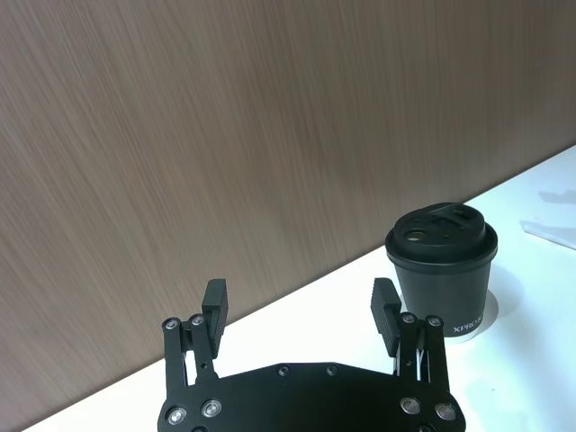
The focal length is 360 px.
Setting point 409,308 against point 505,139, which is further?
point 505,139

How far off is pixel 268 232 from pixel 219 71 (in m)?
0.18

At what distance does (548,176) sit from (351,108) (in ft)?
1.15

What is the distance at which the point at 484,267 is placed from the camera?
273 mm

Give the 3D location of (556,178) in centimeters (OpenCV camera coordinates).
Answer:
(40.3, -5.9, 52.4)

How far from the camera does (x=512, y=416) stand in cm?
25.0

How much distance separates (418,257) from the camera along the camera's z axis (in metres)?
0.28

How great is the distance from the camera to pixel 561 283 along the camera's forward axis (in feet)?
1.14

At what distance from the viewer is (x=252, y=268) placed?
1.371 feet

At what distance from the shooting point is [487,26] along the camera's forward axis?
0.46 meters

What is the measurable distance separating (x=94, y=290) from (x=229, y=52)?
26.8 cm

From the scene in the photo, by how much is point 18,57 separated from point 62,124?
5.5 cm

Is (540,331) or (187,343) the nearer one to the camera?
(187,343)

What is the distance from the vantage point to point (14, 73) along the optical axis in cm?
27.4

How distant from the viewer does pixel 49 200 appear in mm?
310

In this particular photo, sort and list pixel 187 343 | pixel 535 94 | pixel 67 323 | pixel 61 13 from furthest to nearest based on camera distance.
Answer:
pixel 535 94, pixel 67 323, pixel 61 13, pixel 187 343

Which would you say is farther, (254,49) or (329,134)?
(329,134)

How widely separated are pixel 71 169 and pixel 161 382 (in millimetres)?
232

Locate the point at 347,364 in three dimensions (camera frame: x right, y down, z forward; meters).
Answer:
(0.057, 0.136, 0.329)

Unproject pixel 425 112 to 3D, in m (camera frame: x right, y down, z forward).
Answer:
(0.179, -0.136, 0.456)

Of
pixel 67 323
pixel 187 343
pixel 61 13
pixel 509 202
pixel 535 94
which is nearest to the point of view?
pixel 187 343

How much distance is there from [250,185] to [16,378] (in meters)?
0.30

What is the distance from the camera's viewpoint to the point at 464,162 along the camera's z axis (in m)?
0.51
